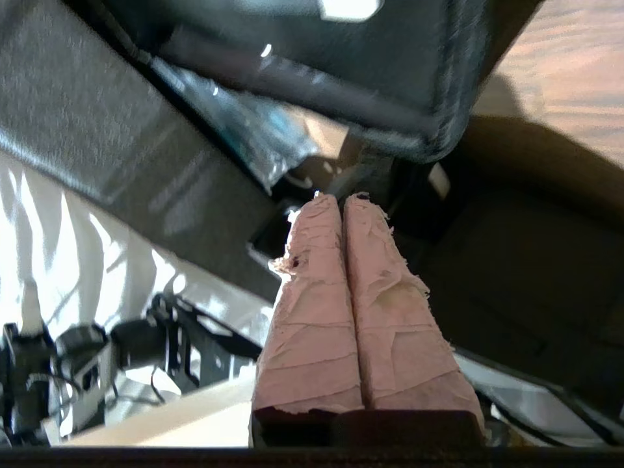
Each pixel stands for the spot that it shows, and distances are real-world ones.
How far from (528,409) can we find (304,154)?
56.3 cm

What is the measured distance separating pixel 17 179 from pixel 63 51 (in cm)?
20.4

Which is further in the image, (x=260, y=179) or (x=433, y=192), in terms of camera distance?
(x=260, y=179)

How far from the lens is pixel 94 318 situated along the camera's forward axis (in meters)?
0.75

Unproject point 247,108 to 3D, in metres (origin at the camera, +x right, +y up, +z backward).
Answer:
(-0.117, 0.224, -0.747)

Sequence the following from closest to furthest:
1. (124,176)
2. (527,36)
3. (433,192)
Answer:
1. (527,36)
2. (433,192)
3. (124,176)

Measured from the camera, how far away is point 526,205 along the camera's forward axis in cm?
45.5

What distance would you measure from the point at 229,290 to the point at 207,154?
309mm

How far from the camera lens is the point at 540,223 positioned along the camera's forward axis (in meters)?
0.44

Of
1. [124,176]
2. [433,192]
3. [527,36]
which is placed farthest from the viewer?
[124,176]

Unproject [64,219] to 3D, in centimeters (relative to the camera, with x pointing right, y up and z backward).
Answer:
(-40.9, 2.4, -67.2)

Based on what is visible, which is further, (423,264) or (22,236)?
(22,236)

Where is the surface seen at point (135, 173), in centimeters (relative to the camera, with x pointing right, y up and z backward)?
(-31.4, 10.6, -72.9)

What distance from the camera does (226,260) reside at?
907 mm

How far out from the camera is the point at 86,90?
643mm

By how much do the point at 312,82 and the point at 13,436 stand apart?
0.70 metres

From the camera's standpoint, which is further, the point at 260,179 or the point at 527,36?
the point at 260,179

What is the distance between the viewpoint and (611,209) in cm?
47.8

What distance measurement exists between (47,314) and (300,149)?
53.3 cm

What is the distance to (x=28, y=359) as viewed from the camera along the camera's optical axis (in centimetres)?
62.4

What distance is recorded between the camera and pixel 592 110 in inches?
15.01

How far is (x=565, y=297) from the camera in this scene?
40.4 cm

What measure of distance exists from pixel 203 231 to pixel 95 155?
250mm
